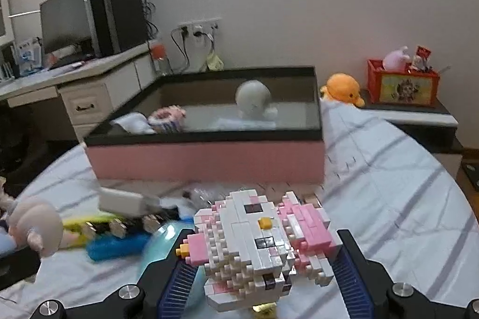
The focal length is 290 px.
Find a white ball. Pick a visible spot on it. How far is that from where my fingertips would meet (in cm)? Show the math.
Where the fingertips would meet: pixel (265, 242), depth ≈ 12.9 cm
White ball: pixel (253, 95), depth ≈ 34.5 cm
Forward = object depth - fingertip depth = 34.5 - 12.9 = 21.6 cm
Right of the fingertips ≈ -1.3 cm
Down from the fingertips ≈ -11.9 cm
Straight-line distance = √(forward² + right² + down²) = √(21.6² + (-1.3)² + (-11.9)²) = 24.7 cm
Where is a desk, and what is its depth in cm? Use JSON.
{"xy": [82, 91], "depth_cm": 104.8}
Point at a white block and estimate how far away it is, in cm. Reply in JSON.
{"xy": [123, 200], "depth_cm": 23.4}
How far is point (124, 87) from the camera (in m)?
1.160
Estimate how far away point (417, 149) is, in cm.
31.7
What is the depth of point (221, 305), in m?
0.085
